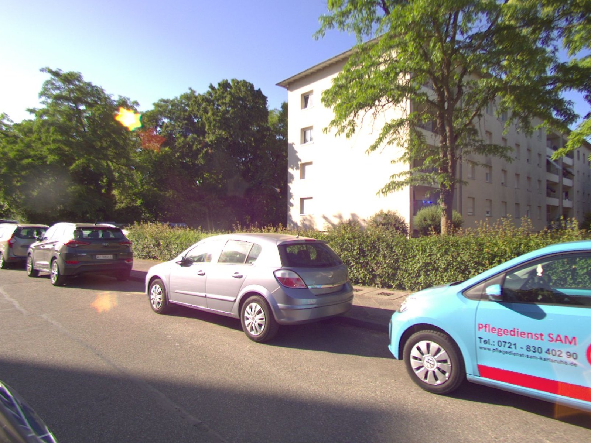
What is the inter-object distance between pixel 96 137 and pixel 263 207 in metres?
14.7

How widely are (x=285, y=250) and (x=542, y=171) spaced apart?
43.6 m

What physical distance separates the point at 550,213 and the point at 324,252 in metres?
46.9

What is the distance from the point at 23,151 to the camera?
87.1 ft

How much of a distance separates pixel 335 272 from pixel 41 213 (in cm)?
2604

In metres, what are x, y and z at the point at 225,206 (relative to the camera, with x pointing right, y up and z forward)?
(-6.73, 1.36, 35.85)

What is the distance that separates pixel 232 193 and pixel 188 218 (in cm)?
483

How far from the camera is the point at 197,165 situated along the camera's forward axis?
34341mm

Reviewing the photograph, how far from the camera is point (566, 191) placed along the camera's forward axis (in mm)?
48639

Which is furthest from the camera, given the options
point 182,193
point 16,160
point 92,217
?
point 182,193

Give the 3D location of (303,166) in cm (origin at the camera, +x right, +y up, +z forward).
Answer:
(66, 433, 2995)

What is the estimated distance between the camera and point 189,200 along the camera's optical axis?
33.7 m

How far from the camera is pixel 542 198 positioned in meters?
39.0

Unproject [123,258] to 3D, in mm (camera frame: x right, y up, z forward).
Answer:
(-4789, -1002, 10432)

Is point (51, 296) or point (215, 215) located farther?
point (215, 215)

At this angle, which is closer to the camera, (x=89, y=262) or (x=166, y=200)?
(x=89, y=262)

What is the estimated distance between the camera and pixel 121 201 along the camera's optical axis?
34898 mm

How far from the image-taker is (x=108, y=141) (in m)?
26.3

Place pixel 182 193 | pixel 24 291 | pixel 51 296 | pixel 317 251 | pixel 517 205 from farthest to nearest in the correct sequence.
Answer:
pixel 517 205, pixel 182 193, pixel 24 291, pixel 51 296, pixel 317 251

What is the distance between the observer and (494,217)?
3051 centimetres

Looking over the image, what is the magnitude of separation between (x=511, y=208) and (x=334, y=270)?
111 ft

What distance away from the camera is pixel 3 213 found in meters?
34.1

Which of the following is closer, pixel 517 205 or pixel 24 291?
pixel 24 291
